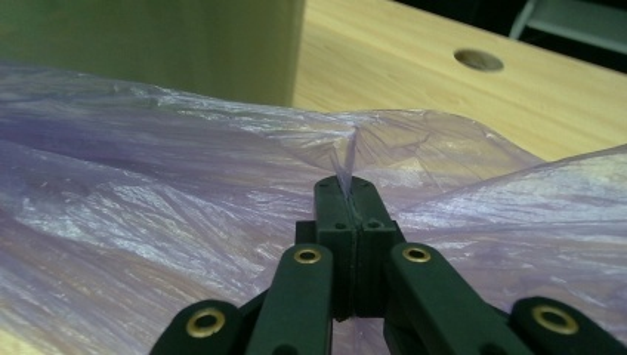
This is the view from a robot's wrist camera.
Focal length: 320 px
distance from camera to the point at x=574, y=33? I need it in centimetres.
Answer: About 145.1 cm from the camera.
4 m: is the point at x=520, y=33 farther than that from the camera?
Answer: no
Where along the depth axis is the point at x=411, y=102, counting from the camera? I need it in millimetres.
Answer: 260 mm from the camera.
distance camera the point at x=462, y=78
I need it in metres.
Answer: I'd say 0.295 m.
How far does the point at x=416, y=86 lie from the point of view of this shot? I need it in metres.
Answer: It's about 0.278 m away.
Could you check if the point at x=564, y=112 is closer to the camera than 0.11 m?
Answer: no
